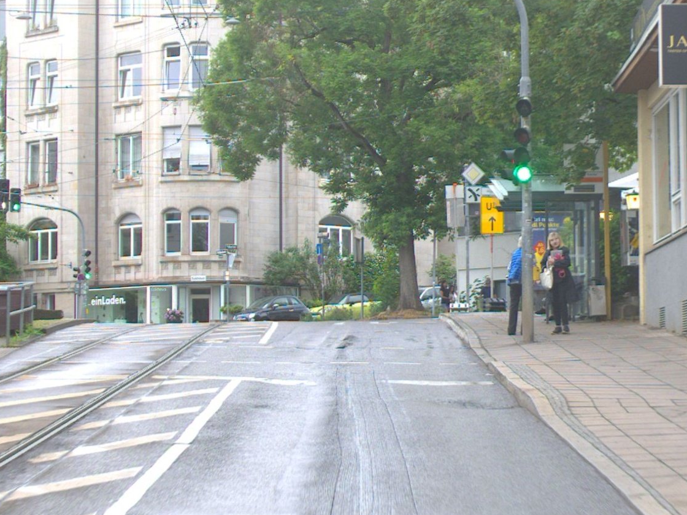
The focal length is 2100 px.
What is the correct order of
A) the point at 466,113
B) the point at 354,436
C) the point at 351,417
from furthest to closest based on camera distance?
1. the point at 466,113
2. the point at 351,417
3. the point at 354,436

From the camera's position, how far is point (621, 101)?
37095 millimetres

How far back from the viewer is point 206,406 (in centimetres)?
1923

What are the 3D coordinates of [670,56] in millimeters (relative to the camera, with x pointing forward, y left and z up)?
(31592, -4936, 3008)

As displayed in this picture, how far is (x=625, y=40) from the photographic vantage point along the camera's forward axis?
34461 mm

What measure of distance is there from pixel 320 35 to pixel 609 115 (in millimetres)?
38526

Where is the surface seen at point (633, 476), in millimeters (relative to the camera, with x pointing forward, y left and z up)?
(13584, -1882, -1408)

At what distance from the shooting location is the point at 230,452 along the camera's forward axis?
608 inches

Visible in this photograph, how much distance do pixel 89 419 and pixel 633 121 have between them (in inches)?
810

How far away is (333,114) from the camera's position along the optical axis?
73.7 m

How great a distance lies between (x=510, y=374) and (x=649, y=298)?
46.8 ft

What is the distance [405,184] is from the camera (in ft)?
233

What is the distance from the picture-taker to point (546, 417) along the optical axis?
61.5 ft

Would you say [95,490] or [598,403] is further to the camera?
[598,403]

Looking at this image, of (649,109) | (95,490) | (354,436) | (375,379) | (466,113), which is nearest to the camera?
(95,490)

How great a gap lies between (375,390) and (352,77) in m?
47.3

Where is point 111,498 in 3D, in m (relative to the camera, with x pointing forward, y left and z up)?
(12.08, 1.33, -1.37)

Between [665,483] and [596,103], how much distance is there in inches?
1118

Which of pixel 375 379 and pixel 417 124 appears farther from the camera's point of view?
pixel 417 124

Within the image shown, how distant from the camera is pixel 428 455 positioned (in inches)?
592

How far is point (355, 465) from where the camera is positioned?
14232 mm

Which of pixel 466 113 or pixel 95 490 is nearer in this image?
pixel 95 490

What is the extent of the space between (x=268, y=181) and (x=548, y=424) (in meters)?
62.1
